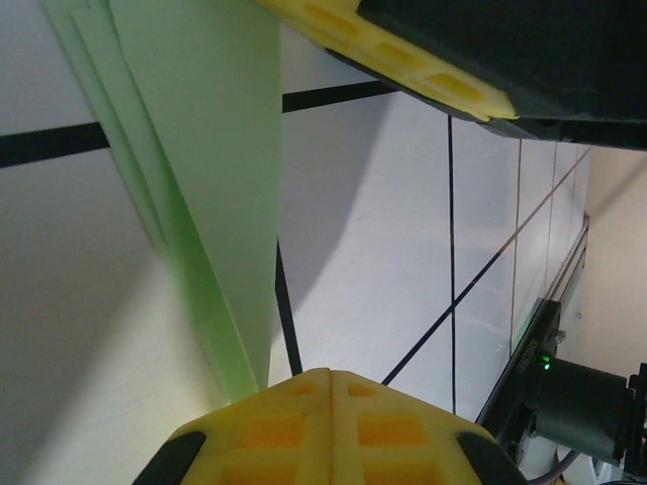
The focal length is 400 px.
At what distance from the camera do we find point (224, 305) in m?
0.084

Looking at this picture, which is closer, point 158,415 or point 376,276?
point 158,415

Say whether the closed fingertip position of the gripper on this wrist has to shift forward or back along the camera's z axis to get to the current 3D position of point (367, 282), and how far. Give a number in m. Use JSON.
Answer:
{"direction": "forward", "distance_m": 0.033}

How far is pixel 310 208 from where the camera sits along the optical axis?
101mm

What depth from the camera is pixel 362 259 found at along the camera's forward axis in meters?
0.123

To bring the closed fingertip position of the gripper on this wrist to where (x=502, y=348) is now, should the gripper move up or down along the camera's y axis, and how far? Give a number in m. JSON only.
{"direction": "down", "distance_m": 0.037}

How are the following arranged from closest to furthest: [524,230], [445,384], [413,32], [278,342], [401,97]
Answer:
[413,32] → [278,342] → [401,97] → [445,384] → [524,230]

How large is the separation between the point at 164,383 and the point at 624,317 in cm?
66.0

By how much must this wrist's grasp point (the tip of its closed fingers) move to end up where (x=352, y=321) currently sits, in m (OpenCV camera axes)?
(0.008, -0.010, 0.030)

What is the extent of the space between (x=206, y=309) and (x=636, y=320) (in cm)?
65.5

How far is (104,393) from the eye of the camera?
0.068 meters

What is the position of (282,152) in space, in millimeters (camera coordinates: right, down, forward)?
(-9, -21, 91)

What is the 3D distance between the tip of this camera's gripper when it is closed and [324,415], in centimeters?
2.4

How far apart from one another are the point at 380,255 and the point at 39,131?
97 mm

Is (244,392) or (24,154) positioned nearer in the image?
(24,154)

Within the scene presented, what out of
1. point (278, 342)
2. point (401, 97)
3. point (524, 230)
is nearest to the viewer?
point (278, 342)

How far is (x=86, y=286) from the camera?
6.3 centimetres

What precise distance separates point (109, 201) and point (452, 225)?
5.58 inches

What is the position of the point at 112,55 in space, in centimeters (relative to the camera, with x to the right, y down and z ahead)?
(-3.2, -2.9, 6.1)

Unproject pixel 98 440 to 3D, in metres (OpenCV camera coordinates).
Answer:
(-0.038, 0.034, 0.068)

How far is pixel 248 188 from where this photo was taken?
0.085 metres

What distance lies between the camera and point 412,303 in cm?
15.4

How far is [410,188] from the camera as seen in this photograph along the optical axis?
0.460 ft

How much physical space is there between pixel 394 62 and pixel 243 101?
0.031 m

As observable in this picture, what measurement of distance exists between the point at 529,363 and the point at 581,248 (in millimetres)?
282

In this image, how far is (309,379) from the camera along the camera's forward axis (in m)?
0.085
